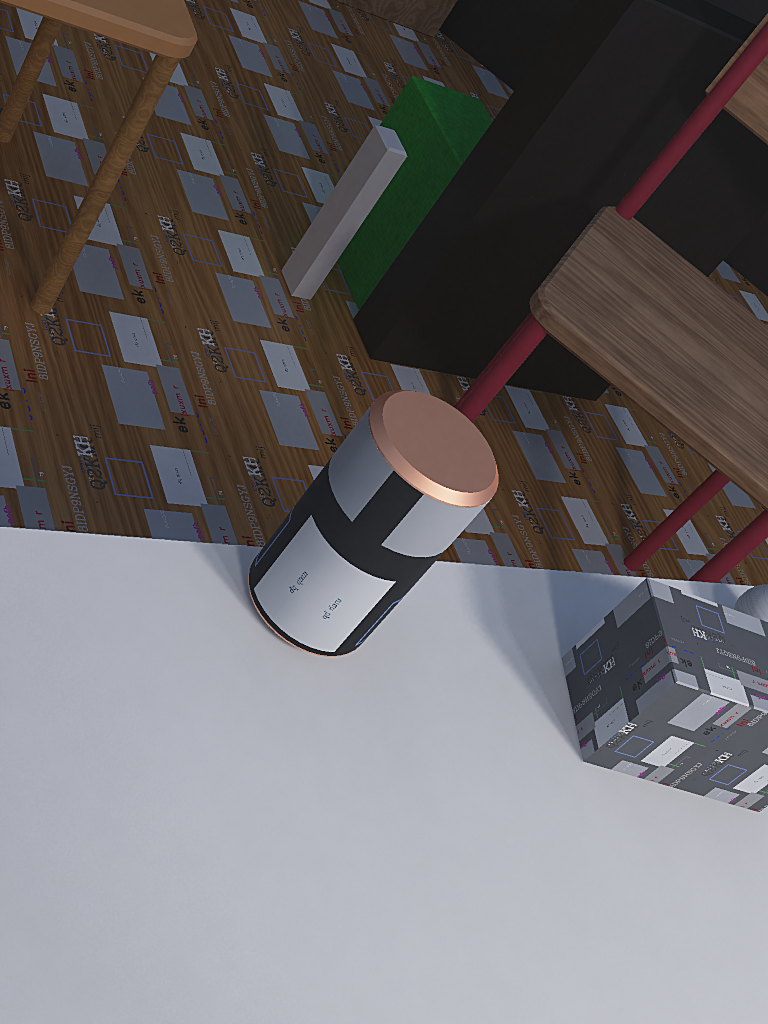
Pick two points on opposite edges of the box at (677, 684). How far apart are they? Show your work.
True size ≈ 9.8 cm
Endpoints: (650, 780), (702, 599)
Apparent size = sqrt((702 - 650)^2 + (780 - 599)^2) = 188 px
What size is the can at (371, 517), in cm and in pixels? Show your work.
True size ≈ 13.2 cm
Endpoints: (273, 629), (463, 415)
Apparent size = sqrt((463 - 273)^2 + (629 - 415)^2) = 286 px
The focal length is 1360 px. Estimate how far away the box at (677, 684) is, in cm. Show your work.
Depth = focal length * true size / apparent size = 1360 * 9.8 / 188 = 70.9 cm
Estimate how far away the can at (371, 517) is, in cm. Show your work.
Depth = focal length * true size / apparent size = 1360 * 13.2 / 286 = 62.8 cm
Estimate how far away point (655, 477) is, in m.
2.499
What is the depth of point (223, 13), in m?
2.786
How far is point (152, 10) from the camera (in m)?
1.614
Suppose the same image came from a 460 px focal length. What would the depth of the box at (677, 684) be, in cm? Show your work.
Depth = focal length * true size / apparent size = 460 * 9.8 / 188 = 24.0 cm
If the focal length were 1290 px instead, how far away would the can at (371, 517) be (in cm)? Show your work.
Depth = focal length * true size / apparent size = 1290 * 13.2 / 286 = 59.5 cm
